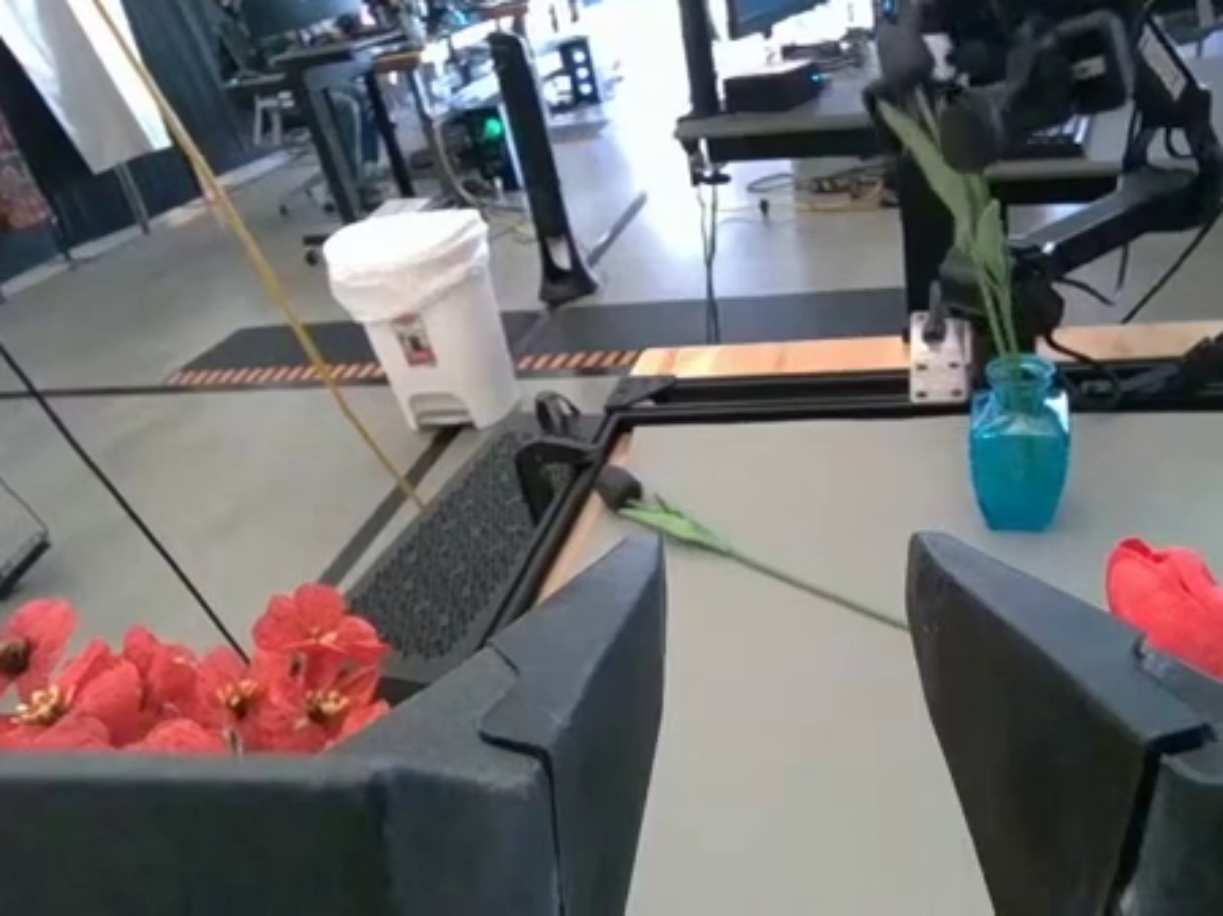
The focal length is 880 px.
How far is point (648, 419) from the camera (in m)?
0.86
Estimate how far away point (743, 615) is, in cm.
62.3
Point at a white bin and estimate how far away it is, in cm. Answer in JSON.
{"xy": [409, 262], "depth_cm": 232.6}
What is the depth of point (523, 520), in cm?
123.9
